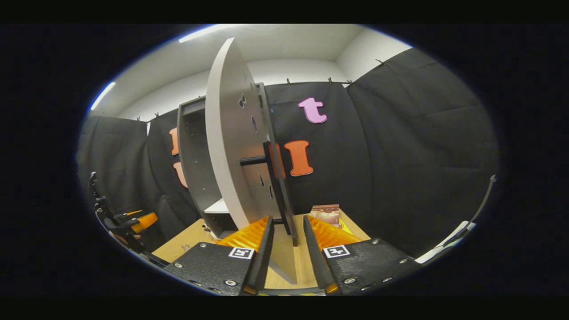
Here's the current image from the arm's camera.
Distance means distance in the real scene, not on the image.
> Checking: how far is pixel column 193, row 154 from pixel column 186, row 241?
I'd say 721 millimeters.
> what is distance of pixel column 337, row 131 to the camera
Roughly 1047 millimeters.
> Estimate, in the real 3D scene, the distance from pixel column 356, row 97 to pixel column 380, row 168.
Roughly 723 millimeters in a straight line.
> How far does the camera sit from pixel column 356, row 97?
Pixel column 356, row 97 sits about 1007 millimeters away.
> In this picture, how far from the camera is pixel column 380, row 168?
It's about 937 millimeters away.
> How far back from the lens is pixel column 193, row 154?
Looks like 595 millimeters.
